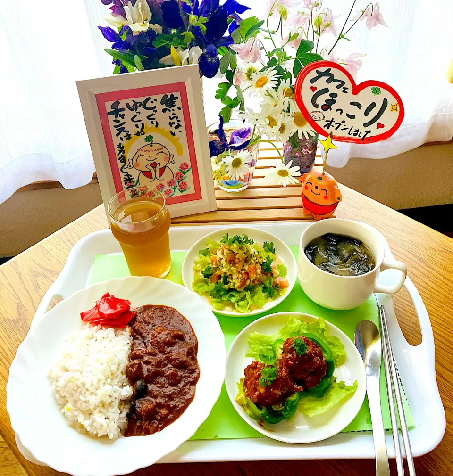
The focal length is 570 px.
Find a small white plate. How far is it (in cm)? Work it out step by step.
Position in the image: (300, 421)
Endpoints: (232, 342), (353, 419)
Size in the image = √((353 - 232)² + (419 - 342)²) = 143 px
Physical size ≈ 14.5 cm
Depth = focal length × physical size / size in the image = 570 × 14.5 / 143 = 57.8 cm
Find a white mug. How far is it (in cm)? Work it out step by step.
Position in the image: (345, 284)
Endpoints: (298, 262), (405, 275)
Size in the image = √((405 - 298)² + (275 - 262)²) = 108 px
Physical size ≈ 12.3 cm
Depth = focal length × physical size / size in the image = 570 × 12.3 / 108 = 64.9 cm
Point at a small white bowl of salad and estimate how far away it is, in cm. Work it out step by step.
Position in the image: (240, 270)
Endpoints: (182, 268), (297, 273)
Size in the image = √((297 - 182)² + (273 - 268)²) = 115 px
Physical size ≈ 14.1 cm
Depth = focal length × physical size / size in the image = 570 × 14.1 / 115 = 69.9 cm
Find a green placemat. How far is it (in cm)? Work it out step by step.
Position in the image: (232, 327)
Endpoints: (89, 279), (411, 415)
Size in the image = √((411 - 89)² + (415 - 279)²) = 350 px
Physical size ≈ 40.8 cm
Depth = focal length × physical size / size in the image = 570 × 40.8 / 350 = 66.4 cm
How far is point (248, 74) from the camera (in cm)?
70.4
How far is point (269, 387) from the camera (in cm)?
55.8
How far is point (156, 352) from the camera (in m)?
0.623
